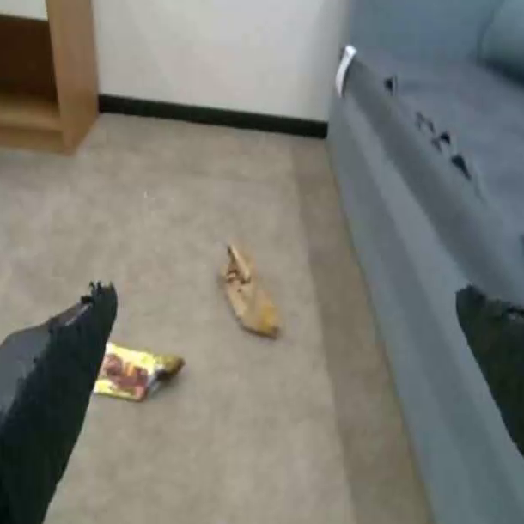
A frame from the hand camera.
Identify the one closer to the camera: the shiny gold wrapper at pixel 135,374 or the flat tan scrap at pixel 247,297. Return JSON.
Answer:
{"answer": "shiny gold wrapper"}
Guess the length of the flat tan scrap at pixel 247,297. In cm, please. Return JSON.
Answer:
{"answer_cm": 16.3}
